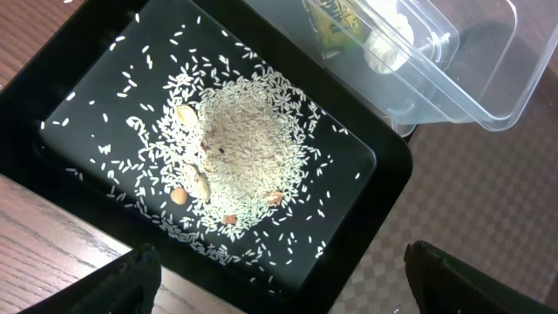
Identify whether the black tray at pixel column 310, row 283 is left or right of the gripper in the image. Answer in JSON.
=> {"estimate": "right"}
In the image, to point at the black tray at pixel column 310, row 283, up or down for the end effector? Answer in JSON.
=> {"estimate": "down"}
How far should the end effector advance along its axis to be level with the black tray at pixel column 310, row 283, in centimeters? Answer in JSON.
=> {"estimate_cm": 11.0}
